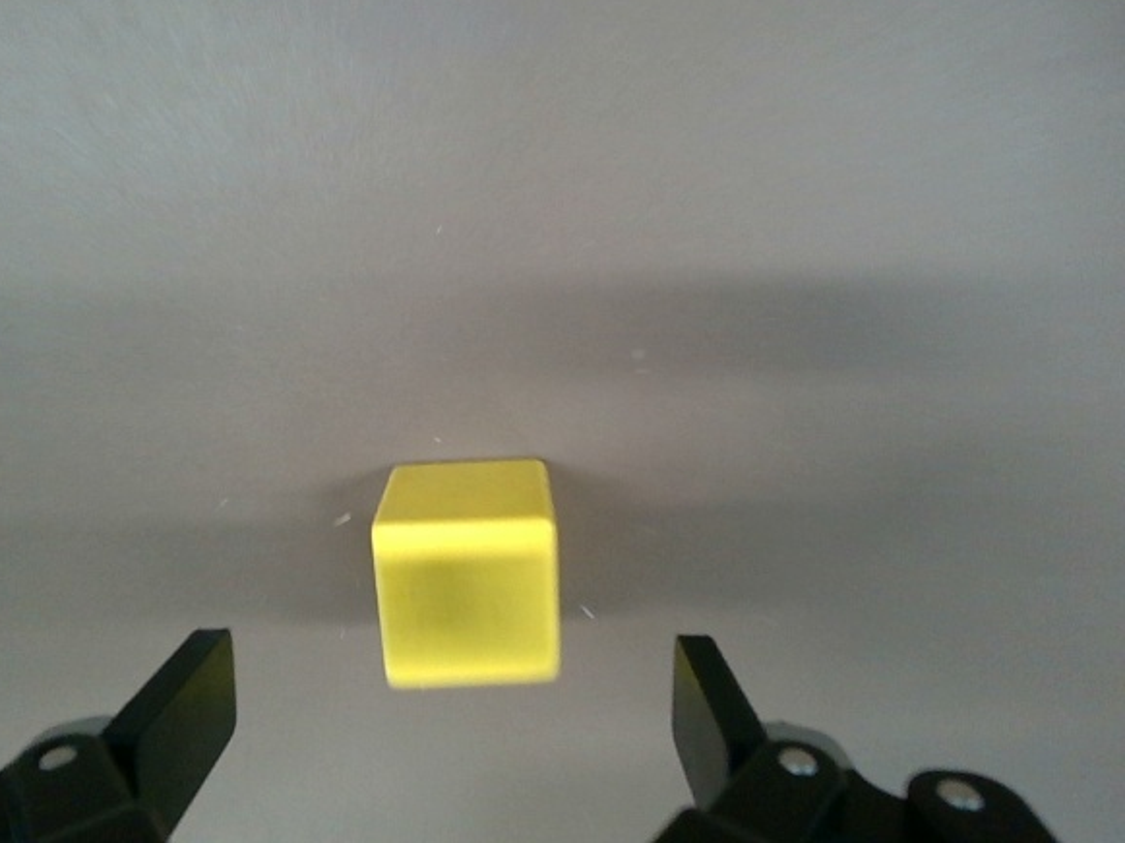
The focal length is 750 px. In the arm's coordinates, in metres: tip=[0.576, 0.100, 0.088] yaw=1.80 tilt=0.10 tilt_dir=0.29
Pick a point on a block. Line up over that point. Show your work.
Block: at (463, 531)
Where the gripper would land: (467, 571)
Error right in the image: about -0.001 m
Error up in the image: about 0.010 m
Image right, in the arm's axes = (cos(yaw), sin(yaw)) = (cos(1.80), sin(1.80)) = (-0.227, 0.974)
Image up, in the arm's axes = (-sin(yaw), cos(yaw)) = (-0.974, -0.227)
Move = error right * image right + error up * image up = -0.001 * (-0.227, 0.974) + 0.010 * (-0.974, -0.227) = (-0.010, -0.003) m
Goal = tip + move = (0.576, 0.100) + (-0.010, -0.003) = (0.566, 0.097) m
Distance to move = sqrt((-0.010)^2 + (-0.003)^2) = 0.010 m
Already lined up (within 0.02 m)? 0.010 < 0.02, so yes
